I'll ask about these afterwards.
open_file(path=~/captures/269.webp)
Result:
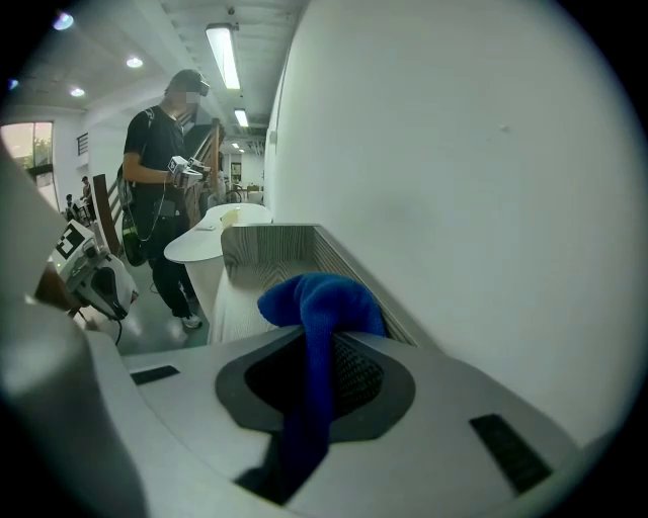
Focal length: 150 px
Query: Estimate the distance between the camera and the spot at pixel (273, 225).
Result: About 19 centimeters.
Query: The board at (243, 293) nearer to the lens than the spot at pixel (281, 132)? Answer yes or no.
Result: Yes.
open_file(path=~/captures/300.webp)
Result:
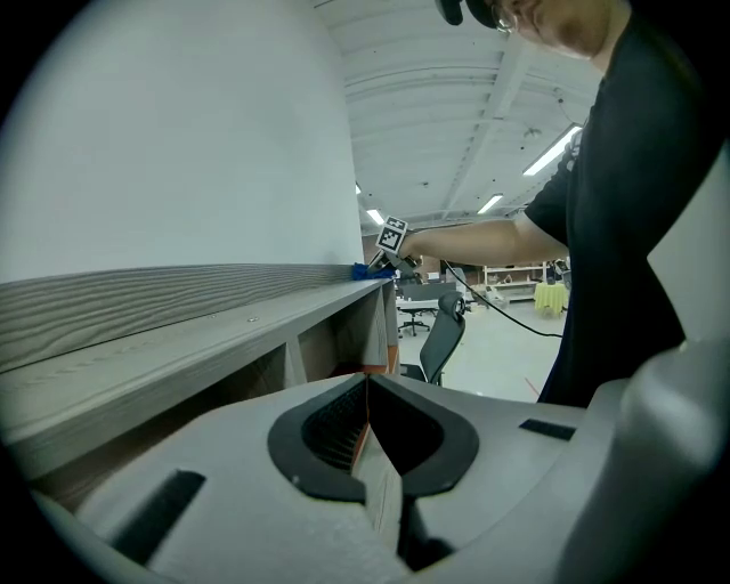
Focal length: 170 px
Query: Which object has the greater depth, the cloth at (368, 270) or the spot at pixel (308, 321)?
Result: The cloth at (368, 270).
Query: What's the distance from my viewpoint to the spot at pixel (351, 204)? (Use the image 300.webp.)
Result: About 66 centimeters.
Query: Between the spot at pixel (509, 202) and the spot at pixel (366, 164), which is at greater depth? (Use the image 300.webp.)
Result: The spot at pixel (509, 202).
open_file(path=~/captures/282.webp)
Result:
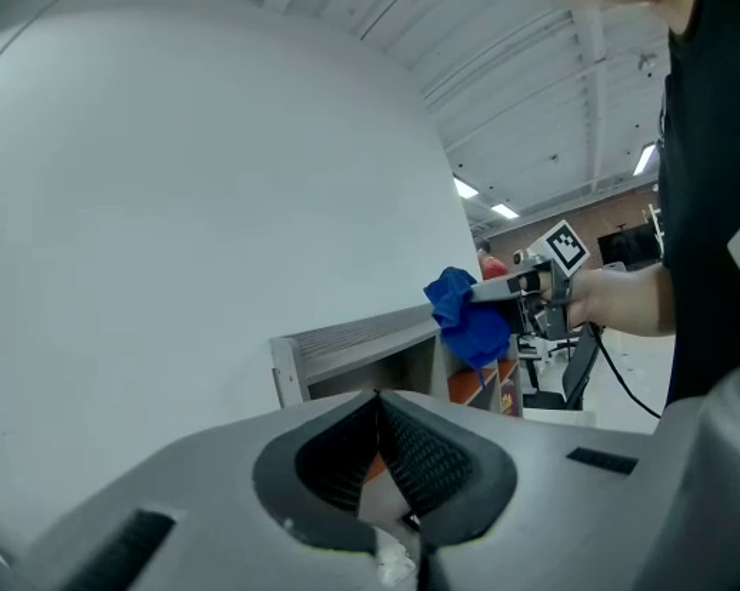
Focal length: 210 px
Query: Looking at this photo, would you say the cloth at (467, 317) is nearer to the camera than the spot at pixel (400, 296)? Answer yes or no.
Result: Yes.
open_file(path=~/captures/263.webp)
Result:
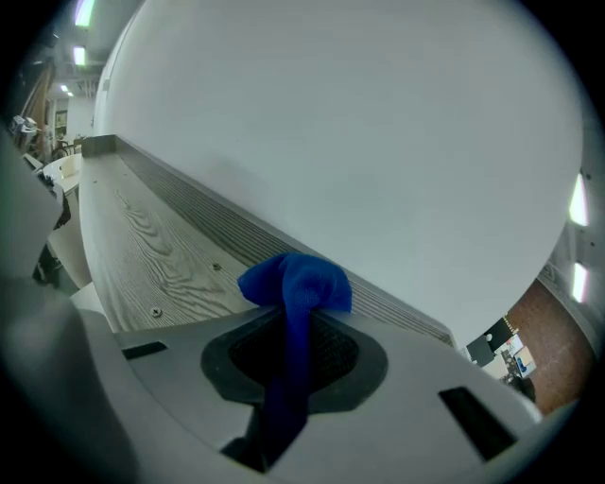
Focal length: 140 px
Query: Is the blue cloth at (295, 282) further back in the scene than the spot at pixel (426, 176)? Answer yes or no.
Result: No.
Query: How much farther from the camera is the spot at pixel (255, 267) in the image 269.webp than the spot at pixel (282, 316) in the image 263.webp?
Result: 10 centimeters.
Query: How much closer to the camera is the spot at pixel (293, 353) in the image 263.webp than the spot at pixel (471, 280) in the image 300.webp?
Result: 418 centimeters.
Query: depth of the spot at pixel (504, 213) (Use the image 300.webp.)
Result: About 384 centimeters.
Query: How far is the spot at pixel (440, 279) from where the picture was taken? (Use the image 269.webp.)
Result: About 7 centimeters.
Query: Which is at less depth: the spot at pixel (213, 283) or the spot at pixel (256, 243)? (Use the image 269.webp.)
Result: The spot at pixel (256, 243).
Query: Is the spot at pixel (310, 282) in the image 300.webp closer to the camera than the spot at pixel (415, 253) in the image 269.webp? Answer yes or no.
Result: No.
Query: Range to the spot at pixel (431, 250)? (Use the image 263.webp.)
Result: About 27 centimeters.
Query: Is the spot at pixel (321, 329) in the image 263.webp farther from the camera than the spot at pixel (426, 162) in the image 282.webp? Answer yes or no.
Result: No.
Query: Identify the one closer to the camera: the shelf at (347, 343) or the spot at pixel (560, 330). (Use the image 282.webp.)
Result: The spot at pixel (560, 330).
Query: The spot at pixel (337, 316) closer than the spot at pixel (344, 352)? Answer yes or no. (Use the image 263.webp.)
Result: No.
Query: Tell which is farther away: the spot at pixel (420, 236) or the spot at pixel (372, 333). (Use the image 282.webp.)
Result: The spot at pixel (420, 236).
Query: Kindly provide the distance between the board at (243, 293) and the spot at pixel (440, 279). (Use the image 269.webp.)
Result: About 17 centimeters.
